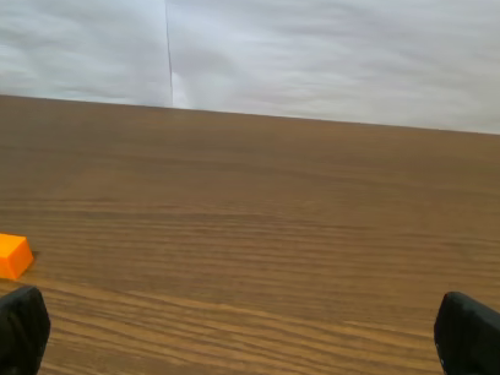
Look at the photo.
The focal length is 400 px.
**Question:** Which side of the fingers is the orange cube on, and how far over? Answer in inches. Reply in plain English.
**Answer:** My estimate is 7.8 inches to the left.

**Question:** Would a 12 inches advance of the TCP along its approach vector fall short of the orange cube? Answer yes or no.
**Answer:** no

